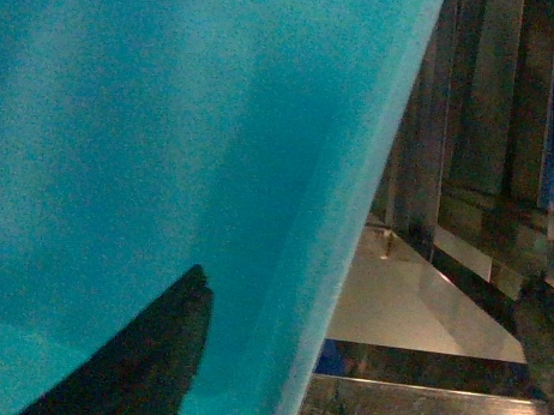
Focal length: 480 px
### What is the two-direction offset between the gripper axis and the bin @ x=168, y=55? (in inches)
Left: 2.6 inches and up: 0.8 inches.

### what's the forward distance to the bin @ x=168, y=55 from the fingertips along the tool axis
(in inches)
Around 3.7 inches.

